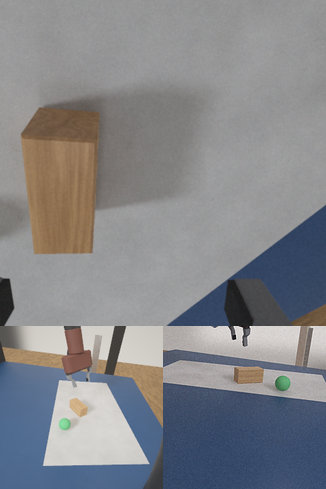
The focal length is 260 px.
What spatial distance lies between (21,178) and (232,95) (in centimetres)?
15.3

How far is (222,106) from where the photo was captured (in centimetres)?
17.7

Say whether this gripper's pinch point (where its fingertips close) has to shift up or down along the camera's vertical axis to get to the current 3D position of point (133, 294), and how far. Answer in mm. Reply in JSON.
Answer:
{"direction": "down", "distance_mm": 96}

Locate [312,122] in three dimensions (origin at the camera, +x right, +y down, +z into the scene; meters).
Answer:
(0.108, -0.029, 0.197)

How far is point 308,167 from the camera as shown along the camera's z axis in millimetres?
219

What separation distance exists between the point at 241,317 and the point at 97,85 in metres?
0.136

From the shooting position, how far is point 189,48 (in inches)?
6.07

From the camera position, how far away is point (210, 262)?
260 millimetres

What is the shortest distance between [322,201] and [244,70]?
150 millimetres

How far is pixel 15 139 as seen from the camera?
0.161 metres

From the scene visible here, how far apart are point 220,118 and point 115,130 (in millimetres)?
72

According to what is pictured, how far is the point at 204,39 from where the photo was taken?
0.153 m

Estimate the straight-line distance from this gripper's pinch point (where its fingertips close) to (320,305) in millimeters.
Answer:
369

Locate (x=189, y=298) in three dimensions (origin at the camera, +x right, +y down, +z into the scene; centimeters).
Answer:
(2.8, 14.8, 28.6)

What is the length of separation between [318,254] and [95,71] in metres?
0.287

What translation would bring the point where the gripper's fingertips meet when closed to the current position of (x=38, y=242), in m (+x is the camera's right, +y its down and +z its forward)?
(-0.062, 0.009, 0.076)

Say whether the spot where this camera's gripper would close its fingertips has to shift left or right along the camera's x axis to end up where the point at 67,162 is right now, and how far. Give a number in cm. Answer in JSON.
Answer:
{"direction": "left", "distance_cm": 3.6}

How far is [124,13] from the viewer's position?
13.8 cm

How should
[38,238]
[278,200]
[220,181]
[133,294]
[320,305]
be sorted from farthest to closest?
1. [320,305]
2. [133,294]
3. [278,200]
4. [220,181]
5. [38,238]

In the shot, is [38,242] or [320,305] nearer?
[38,242]

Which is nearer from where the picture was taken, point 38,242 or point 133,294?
point 38,242

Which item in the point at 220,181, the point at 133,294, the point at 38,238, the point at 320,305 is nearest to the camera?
the point at 38,238

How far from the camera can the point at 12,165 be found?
170 millimetres

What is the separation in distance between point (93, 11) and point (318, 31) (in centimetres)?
13.3

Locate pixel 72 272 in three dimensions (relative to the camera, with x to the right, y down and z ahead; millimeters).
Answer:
(-82, 100, 233)

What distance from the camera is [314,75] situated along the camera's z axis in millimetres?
178

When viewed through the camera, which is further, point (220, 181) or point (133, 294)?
point (133, 294)
